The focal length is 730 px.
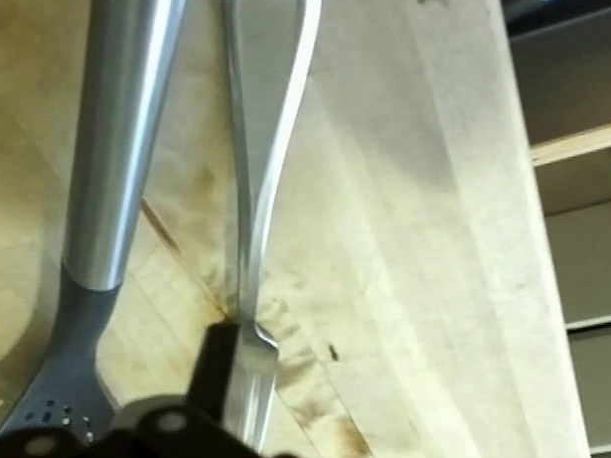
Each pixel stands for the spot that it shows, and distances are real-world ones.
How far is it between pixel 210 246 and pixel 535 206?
4.22 inches

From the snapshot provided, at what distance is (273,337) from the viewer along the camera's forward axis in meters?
0.277

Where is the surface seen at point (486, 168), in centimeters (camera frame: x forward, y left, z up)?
(22.0, -5.4, 1.8)

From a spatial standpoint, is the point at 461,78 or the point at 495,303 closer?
the point at 461,78

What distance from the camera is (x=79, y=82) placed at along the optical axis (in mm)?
209

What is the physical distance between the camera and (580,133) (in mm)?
320

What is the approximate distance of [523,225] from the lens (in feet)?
0.769

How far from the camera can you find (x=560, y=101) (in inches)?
12.92

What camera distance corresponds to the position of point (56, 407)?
29.1cm

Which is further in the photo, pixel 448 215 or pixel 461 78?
pixel 448 215

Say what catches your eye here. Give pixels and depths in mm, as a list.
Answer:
- table [409,263]: 248 mm
- fork [259,193]: 224 mm

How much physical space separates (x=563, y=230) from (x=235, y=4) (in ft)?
2.841

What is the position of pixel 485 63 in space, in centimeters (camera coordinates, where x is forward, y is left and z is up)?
(19.8, -4.8, 4.4)

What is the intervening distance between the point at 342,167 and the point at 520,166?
5.3 centimetres

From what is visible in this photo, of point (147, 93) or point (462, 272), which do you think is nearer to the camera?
point (147, 93)

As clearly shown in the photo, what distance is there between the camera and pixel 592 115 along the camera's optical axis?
32.1cm

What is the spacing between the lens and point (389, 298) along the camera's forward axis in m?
0.259

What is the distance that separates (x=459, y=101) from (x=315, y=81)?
4.0 cm
